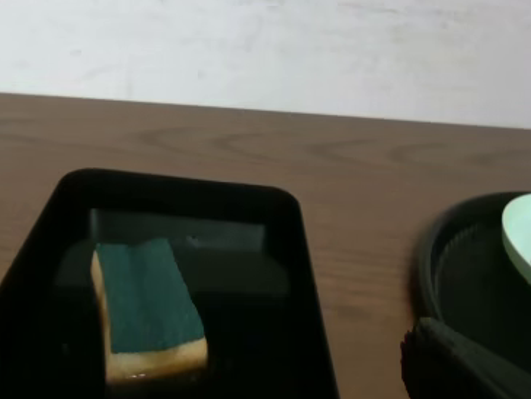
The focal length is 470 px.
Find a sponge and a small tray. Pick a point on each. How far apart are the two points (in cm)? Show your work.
Sponge: pixel (150, 321), depth ≈ 26.8 cm
Small tray: pixel (264, 392), depth ≈ 26.8 cm
Offset across the image ≈ 7.6 cm
Depth offset = 26.8 - 26.8 = 0.0 cm
Total distance = sqrt(offset across the image^2 + depth offset^2) = sqrt(7.6^2 + 0.0^2) = 7.6 cm
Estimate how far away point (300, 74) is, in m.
0.613
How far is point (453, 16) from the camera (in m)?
0.592
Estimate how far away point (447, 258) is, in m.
0.385
